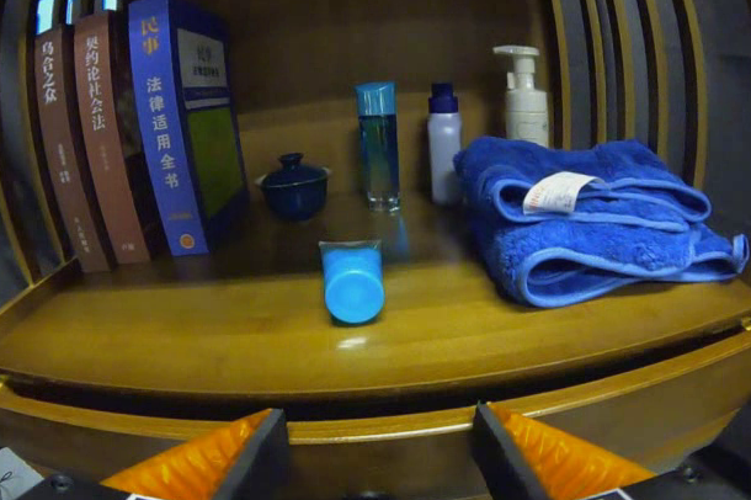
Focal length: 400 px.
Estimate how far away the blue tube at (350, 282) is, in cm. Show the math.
True size: about 3.0 cm
Edges: (324, 284), (383, 280)
Apparent size = sqrt((383 - 324)^2 + (284 - 280)^2) = 59 px
Distance = focal length * true size / apparent size = 400 * 3.0 / 59 = 20.3 cm
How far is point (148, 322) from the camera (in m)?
0.22
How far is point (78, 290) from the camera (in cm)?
27.1
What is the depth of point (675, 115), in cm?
23.3
